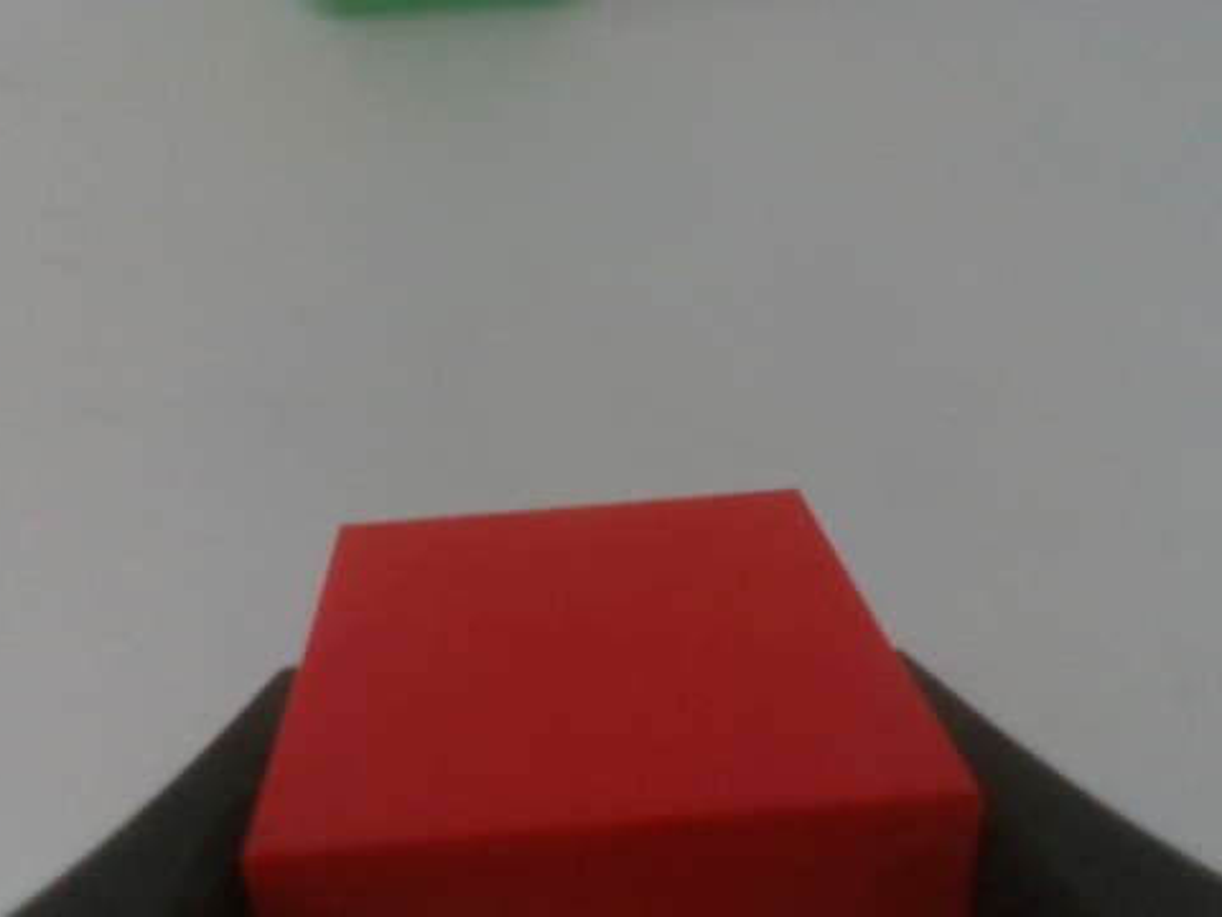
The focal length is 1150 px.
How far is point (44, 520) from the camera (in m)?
0.238
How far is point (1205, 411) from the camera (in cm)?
25.2
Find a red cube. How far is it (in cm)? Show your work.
Location: (609, 689)
Edges: (288, 704), (927, 704)
Size in the image = 927 - 288 = 639 px
Real size ≈ 5.7 cm
Depth = focal length * real size / size in the image = 1150 * 5.7 / 639 = 10.3 cm
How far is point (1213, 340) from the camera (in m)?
0.251
